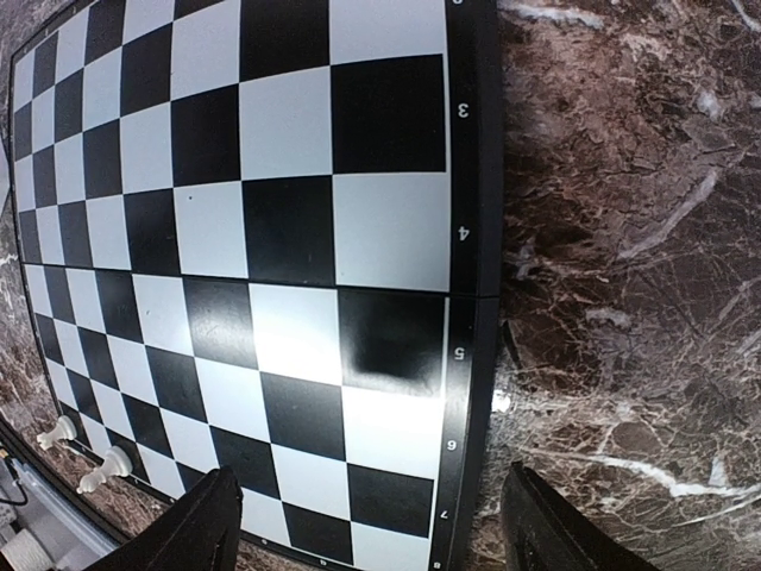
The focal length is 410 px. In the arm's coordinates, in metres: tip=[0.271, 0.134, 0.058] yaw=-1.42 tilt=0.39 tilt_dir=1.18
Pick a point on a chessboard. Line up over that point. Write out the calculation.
Chessboard: at (257, 187)
Going straight down, the gripper lands at: (405, 428)
Error right in the picture: about -0.046 m
Error up in the picture: about 0.074 m
Picture right, in the arm's axes = (cos(yaw), sin(yaw)) = (cos(-1.42), sin(-1.42)) = (0.150, -0.989)
Picture up, in the arm's axes = (-sin(yaw), cos(yaw)) = (0.989, 0.150)
Move = error right * picture right + error up * picture up = -0.046 * (0.150, -0.989) + 0.074 * (0.989, 0.150) = (0.066, 0.057) m
Target = tip + move = (0.271, 0.134) + (0.066, 0.057) = (0.337, 0.191) m
Distance to move = sqrt(0.066^2 + 0.057^2) = 0.087 m
Lined up before the move (within 0.02 m)? 0.087 >= 0.02, so no
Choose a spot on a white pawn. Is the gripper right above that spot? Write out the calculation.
White pawn: at (117, 464)
Going straight down, the gripper lands at: (405, 428)
Error right in the picture: about -0.163 m
Error up in the picture: about -0.069 m
Picture right, in the arm's axes = (cos(yaw), sin(yaw)) = (cos(-1.42), sin(-1.42)) = (0.150, -0.989)
Picture up, in the arm's axes = (-sin(yaw), cos(yaw)) = (0.989, 0.150)
Move = error right * picture right + error up * picture up = -0.163 * (0.150, -0.989) + (-0.069) * (0.989, 0.150) = (-0.093, 0.151) m
Target = tip + move = (0.271, 0.134) + (-0.093, 0.151) = (0.178, 0.285) m
Distance to move = sqrt((-0.093)^2 + 0.151^2) = 0.177 m
Lined up (within 0.02 m)? 0.177 >= 0.02, so no
